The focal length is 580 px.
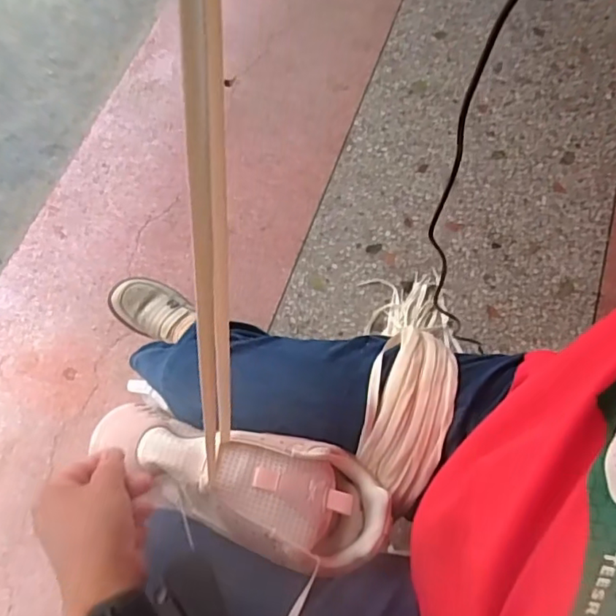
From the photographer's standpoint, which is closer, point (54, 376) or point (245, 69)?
point (54, 376)

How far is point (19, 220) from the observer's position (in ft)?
3.828

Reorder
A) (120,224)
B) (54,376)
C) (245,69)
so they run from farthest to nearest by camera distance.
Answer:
(245,69) > (120,224) > (54,376)

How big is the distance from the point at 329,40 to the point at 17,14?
84.8 centimetres

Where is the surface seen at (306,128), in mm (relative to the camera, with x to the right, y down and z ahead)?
(-4, -376, 1212)

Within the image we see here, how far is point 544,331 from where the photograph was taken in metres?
1.039

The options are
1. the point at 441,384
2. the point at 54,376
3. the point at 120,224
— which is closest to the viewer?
the point at 441,384

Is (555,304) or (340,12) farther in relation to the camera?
(340,12)

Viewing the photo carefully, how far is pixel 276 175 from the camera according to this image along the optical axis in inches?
45.72

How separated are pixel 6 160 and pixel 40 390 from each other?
557 millimetres

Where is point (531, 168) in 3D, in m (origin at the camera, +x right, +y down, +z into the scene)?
(0.466, -0.290, 1.204)

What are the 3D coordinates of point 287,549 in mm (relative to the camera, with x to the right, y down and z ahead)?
(-16, 180, 431)

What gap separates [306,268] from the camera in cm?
106.9

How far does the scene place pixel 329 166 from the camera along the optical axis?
1166 mm

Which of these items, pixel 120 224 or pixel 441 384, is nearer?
pixel 441 384

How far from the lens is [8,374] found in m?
1.004

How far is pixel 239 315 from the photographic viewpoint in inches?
40.17

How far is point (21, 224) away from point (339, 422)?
0.936 m

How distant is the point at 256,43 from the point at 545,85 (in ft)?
2.185

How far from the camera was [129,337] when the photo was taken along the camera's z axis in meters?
1.017

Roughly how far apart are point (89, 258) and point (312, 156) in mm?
481

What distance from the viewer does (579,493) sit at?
0.270 meters

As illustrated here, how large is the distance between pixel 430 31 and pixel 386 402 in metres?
1.152
